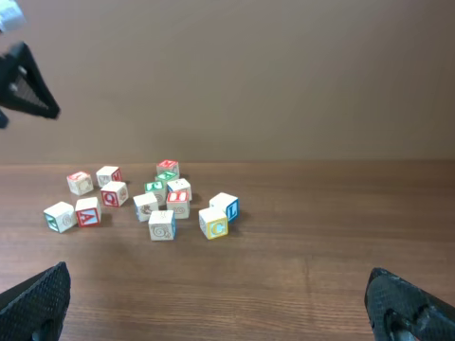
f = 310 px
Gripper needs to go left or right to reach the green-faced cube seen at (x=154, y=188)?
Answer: Left
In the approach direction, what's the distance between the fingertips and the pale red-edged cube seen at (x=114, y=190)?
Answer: 356 mm
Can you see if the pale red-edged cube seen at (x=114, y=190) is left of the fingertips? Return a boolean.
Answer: True
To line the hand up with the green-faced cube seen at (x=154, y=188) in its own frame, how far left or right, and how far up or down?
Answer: 101 mm to the left, 156 mm down
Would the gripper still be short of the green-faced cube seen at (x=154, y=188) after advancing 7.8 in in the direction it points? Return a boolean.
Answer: True
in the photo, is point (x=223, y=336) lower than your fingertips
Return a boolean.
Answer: True
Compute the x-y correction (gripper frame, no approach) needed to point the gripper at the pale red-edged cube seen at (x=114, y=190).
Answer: 167 mm to the left, 161 mm down
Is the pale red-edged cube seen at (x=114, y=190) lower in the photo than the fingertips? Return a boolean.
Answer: False
